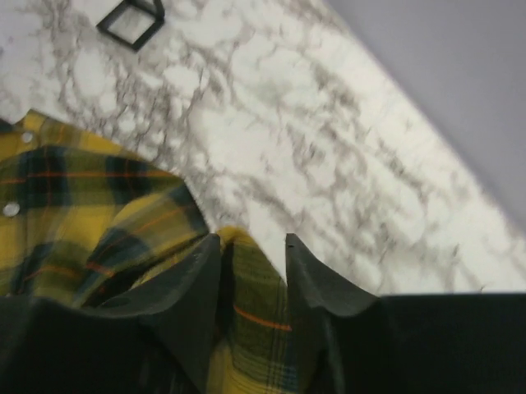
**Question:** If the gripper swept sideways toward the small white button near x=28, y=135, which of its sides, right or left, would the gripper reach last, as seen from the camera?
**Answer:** left

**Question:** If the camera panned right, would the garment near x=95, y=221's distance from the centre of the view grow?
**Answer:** yes

